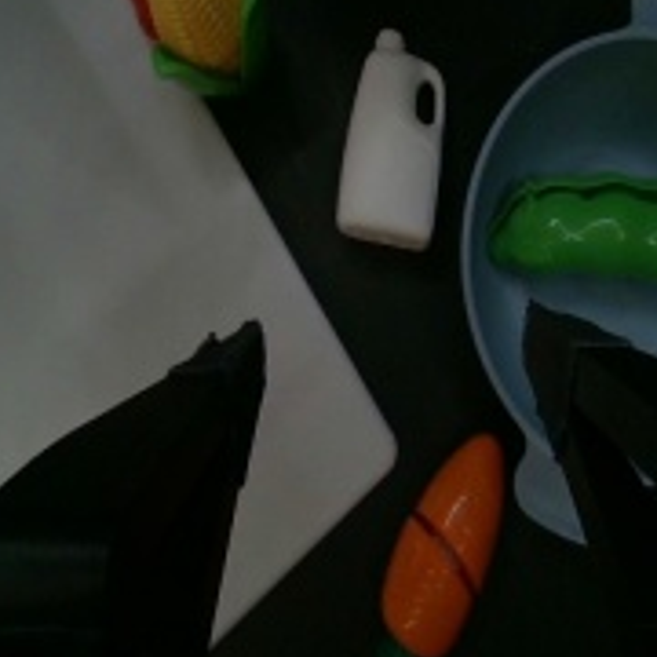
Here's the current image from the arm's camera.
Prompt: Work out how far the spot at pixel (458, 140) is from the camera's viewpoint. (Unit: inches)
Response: 10.4

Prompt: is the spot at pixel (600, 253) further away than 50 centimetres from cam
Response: no

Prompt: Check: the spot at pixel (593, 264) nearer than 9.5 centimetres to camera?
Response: no

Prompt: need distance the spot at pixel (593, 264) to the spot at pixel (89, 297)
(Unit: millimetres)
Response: 235

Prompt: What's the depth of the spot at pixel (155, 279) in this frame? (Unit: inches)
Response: 11.2

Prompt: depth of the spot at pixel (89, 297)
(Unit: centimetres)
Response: 29.0

